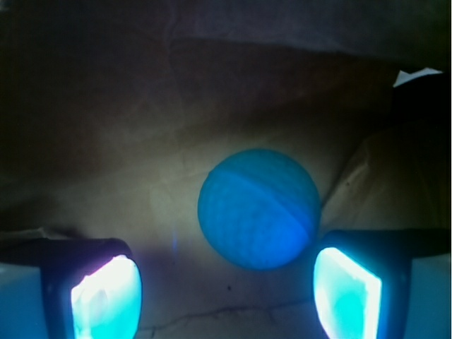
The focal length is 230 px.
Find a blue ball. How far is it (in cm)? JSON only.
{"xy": [258, 207], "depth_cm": 6.4}
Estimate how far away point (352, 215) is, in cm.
9.1
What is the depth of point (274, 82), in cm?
8.8
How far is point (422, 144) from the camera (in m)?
0.085
